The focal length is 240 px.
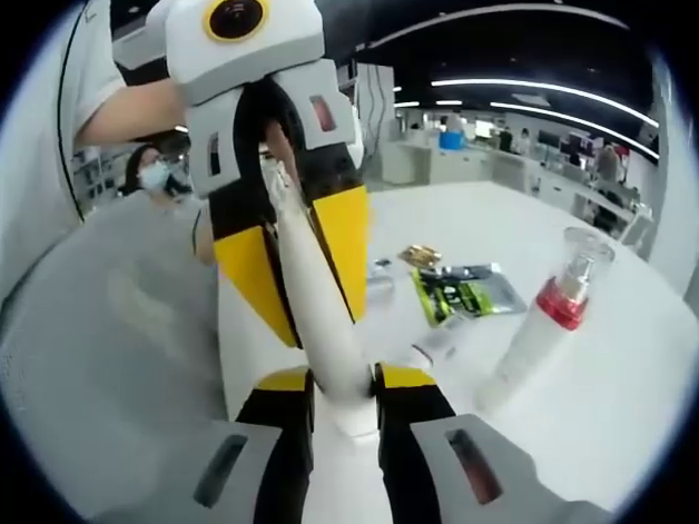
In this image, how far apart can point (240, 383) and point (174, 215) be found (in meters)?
0.707

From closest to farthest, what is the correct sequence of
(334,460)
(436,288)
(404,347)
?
(334,460), (404,347), (436,288)

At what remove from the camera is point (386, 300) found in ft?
0.987

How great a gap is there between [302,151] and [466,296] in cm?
29.3

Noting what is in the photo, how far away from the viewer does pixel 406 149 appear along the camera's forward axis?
128.11 inches

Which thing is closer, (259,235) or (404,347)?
(259,235)

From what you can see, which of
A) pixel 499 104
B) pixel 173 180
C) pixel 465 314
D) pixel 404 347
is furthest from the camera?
pixel 499 104

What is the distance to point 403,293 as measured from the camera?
0.320m

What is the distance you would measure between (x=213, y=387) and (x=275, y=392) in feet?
0.616

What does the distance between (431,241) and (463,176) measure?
2.548 m

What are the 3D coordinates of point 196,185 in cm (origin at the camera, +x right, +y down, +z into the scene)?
(-6.7, -3.4, 8.5)

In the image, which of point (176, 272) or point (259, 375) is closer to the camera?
point (259, 375)

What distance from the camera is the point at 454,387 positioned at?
0.620 feet

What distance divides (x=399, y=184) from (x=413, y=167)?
1.196 feet

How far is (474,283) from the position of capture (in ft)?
1.053

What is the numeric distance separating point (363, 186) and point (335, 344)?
0.193 ft

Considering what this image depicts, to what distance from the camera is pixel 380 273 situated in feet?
1.194

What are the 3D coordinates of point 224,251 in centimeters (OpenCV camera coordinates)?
(-4.6, -0.4, 7.9)

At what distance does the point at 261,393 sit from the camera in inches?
2.98

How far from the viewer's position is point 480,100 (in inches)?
139.89

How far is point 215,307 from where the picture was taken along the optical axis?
0.318 meters

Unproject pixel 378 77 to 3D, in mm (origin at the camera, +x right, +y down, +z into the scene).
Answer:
(596, -3612, 3557)

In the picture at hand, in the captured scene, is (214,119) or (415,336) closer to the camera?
(214,119)
